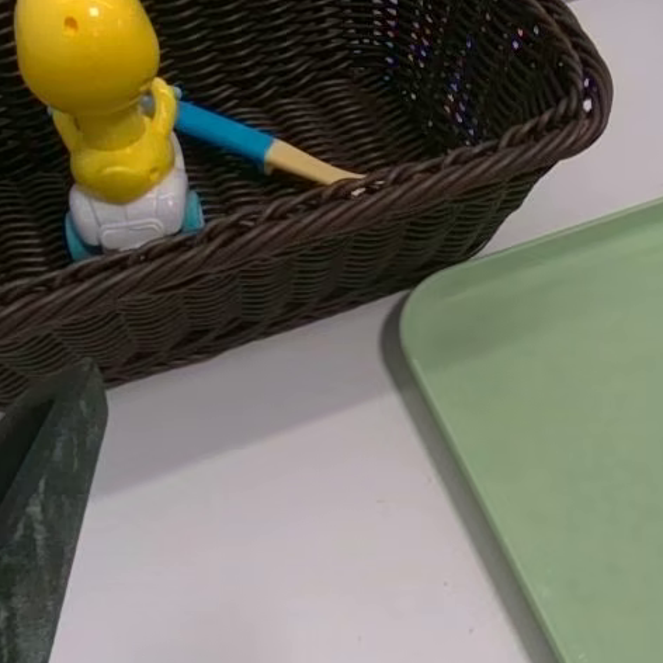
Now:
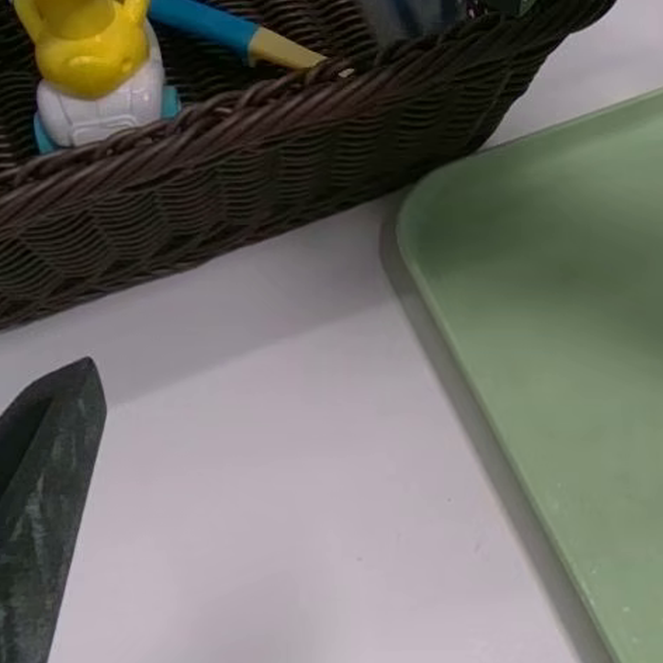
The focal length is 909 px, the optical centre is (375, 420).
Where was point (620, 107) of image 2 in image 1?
[607, 219]
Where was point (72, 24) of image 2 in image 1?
[106, 137]
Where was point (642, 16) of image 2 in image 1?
[628, 135]
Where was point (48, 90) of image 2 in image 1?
[80, 194]
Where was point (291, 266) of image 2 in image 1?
[298, 359]
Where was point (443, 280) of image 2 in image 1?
[442, 373]
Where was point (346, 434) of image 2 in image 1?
[349, 520]
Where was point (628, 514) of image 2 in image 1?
[614, 601]
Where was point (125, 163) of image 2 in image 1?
[156, 270]
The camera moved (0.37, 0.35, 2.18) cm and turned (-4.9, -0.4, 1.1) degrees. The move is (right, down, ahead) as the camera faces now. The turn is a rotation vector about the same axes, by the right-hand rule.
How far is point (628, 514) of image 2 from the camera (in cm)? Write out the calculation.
Match in image 1: (614, 601)
Lens distortion: small
With the camera's turn undone = (614, 601) rotated by (4.9, 0.4, -1.1) degrees = (620, 517)
Parallax in x = 620 - 628 = -8 px, too small to triangulate
Depth by eye ~ 30.5 cm
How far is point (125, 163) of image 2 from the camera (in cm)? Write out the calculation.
Match in image 1: (156, 270)
Lens distortion: small
With the camera's turn undone = (156, 270) rotated by (4.9, 0.4, -1.1) degrees = (155, 193)
Parallax in x = 155 - 125 = 30 px
Pixels from centre = 155 - 375 = -220 px
Depth = (focal length * move right - pixels from centre * move ahead) / parallax = (909 * 0.37 - (-220) * 2.18) / 30 = (336.33 - (-479.6)) / 30 = 815.93 / 30 = 27.2 cm
